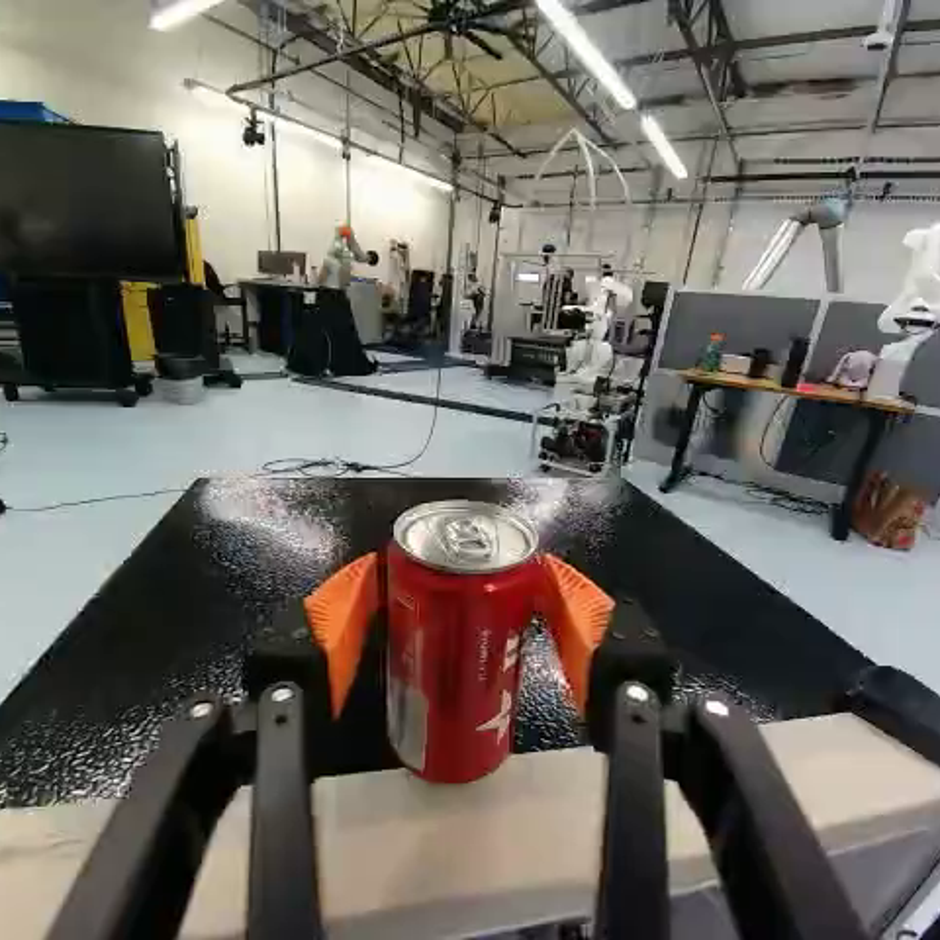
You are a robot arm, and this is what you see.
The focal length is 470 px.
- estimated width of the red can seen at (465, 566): 4.8 cm.
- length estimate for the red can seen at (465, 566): 11.0 cm.
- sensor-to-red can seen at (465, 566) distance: 15.3 cm.
